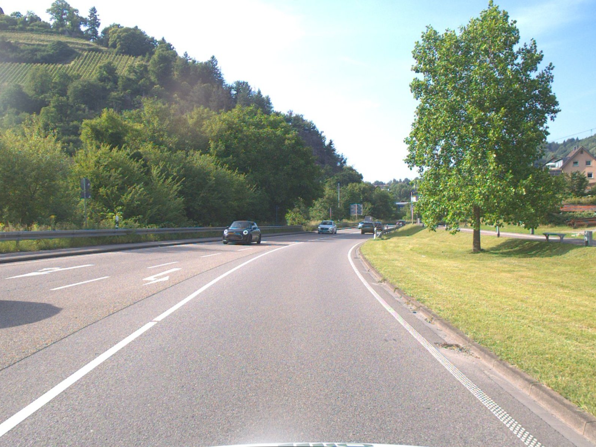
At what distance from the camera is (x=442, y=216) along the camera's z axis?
99.8ft

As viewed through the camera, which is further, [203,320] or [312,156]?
[312,156]

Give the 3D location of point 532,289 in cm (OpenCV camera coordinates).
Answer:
(563, 150, 1448)

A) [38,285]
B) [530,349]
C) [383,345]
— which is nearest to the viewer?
[530,349]

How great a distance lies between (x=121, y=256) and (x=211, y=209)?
81.0ft

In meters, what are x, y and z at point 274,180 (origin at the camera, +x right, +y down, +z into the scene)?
(-2.77, -4.91, 71.16)

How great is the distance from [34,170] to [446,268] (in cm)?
1982

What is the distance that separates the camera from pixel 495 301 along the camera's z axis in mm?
11423

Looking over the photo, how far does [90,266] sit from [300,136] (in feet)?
177

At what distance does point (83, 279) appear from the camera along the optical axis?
14.5 meters

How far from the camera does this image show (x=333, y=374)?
606 cm

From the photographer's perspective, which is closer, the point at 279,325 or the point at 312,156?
the point at 279,325

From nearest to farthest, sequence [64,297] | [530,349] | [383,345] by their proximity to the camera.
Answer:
[530,349] < [383,345] < [64,297]

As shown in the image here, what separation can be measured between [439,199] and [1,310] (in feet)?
77.6

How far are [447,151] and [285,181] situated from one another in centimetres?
3610

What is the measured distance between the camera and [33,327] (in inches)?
324

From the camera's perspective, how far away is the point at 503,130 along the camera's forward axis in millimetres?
27991

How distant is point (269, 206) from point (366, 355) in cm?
6123

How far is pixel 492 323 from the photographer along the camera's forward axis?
8652 mm

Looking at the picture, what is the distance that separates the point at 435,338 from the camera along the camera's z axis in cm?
809

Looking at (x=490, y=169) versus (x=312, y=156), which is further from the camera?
(x=312, y=156)

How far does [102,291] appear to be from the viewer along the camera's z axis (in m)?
12.5

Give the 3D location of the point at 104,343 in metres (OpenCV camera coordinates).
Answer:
(-2.35, 1.39, 7.30)
